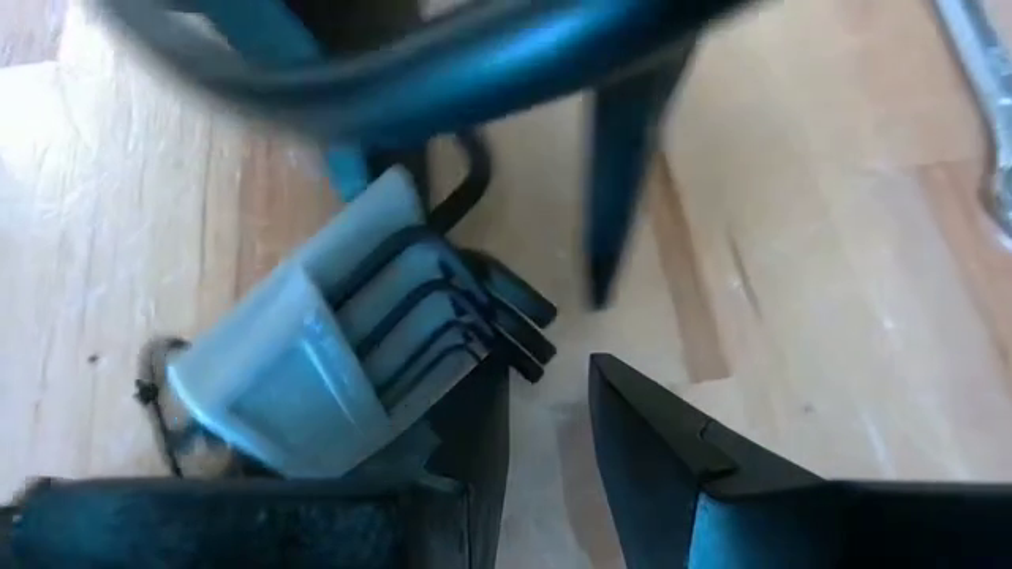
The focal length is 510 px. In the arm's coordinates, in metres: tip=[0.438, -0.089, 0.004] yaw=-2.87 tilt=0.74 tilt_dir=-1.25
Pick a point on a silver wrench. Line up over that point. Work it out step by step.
Silver wrench: at (978, 45)
Where the gripper would land: (555, 386)
Error right in the picture ≈ 0.121 m
Error up in the picture ≈ 0.093 m
Picture right, in the arm's axes = (cos(yaw), sin(yaw)) = (cos(-2.87), sin(-2.87)) = (-0.963, -0.268)
Picture up, in the arm's axes = (-sin(yaw), cos(yaw)) = (0.268, -0.963)
Move = error right * picture right + error up * picture up = 0.121 * (-0.963, -0.268) + 0.093 * (0.268, -0.963) = (-0.092, -0.122) m
Goal = tip + move = (0.438, -0.089) + (-0.092, -0.122) = (0.346, -0.211) m
Length of the move = sqrt((-0.092)^2 + (-0.122)^2) = 0.153 m
Lined up before moving (within 0.02 m)? 0.153 >= 0.02, so no
